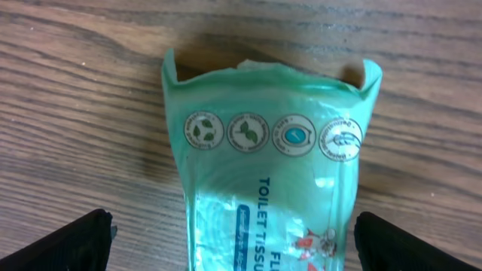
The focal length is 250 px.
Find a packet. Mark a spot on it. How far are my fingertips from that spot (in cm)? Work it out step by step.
Where the fingertips would meet: at (238, 224), depth ≈ 9.5 cm
Packet: at (268, 121), depth ≈ 8.4 cm
Forward = object depth - fingertip depth = 8.4 - 9.5 = -1.1 cm
Right of the fingertips ≈ 1.0 cm
Down from the fingertips ≈ -3.9 cm
Straight-line distance = √(forward² + right² + down²) = √((-1.1)² + 1.0² + (-3.9)²) = 4.2 cm
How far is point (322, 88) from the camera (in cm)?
8.7
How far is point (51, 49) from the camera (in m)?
0.105
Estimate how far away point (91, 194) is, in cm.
12.3
